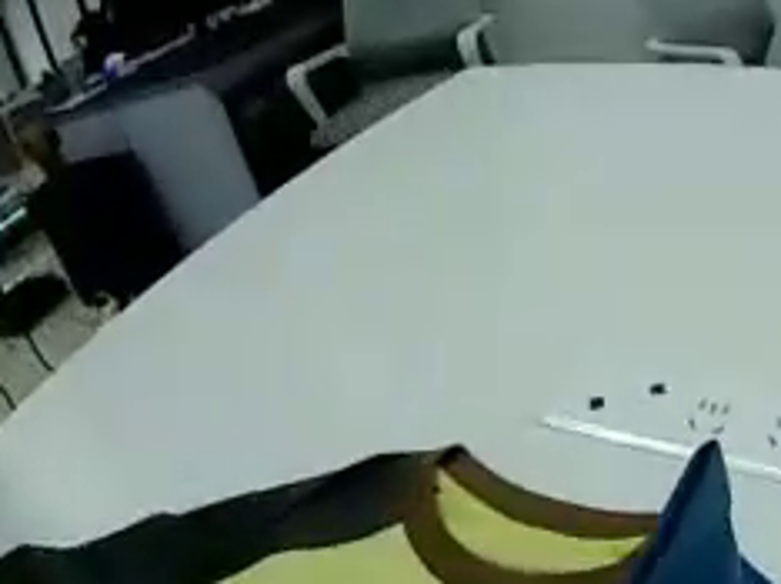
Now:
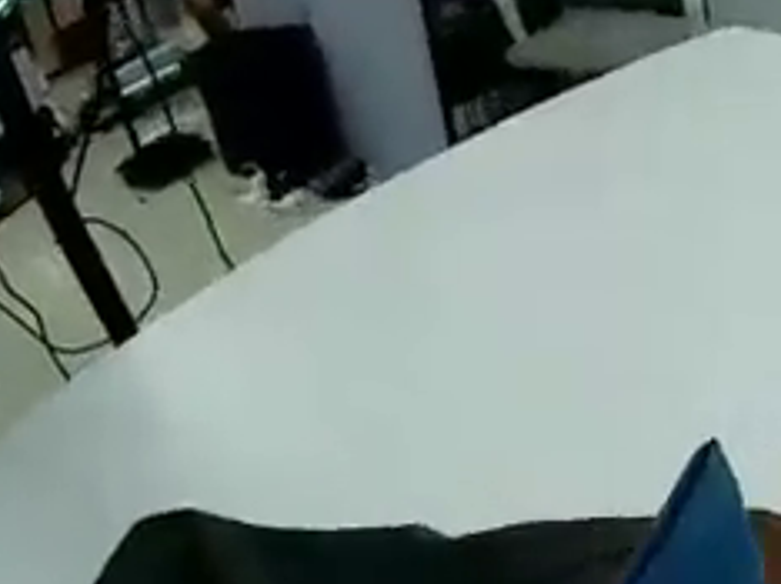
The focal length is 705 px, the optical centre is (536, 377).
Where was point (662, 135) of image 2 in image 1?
[383, 184]
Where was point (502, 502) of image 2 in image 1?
[230, 490]
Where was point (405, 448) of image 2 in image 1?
[167, 470]
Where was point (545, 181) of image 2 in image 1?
[284, 247]
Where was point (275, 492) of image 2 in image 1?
[83, 522]
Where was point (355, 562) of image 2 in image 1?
[128, 550]
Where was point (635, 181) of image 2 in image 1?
[354, 229]
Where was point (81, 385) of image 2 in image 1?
out of view
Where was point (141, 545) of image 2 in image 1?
out of view
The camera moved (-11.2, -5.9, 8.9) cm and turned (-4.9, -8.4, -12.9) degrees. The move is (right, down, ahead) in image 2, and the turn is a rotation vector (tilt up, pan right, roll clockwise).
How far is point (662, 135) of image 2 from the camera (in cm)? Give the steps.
Match in image 1: (383, 184)
Lens distortion: too large to triangulate
Depth by eye ≈ 58.5 cm
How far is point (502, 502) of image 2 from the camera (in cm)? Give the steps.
Match in image 1: (230, 490)
Lens distortion: too large to triangulate
Depth by eye ≈ 31.5 cm
